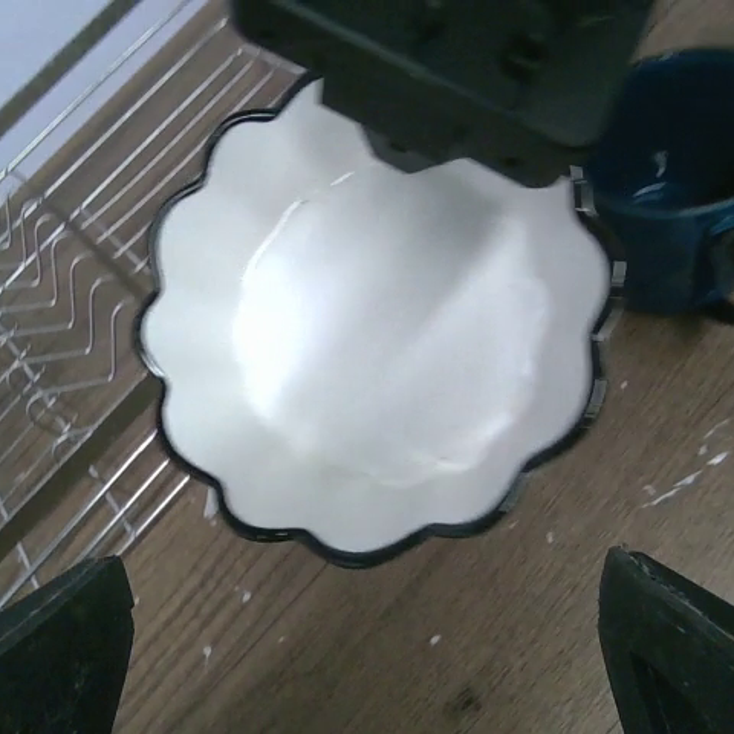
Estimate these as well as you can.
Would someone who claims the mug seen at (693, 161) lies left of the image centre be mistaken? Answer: yes
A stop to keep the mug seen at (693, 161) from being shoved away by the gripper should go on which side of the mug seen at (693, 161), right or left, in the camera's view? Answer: right
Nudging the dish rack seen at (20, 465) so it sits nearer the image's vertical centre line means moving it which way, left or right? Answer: right
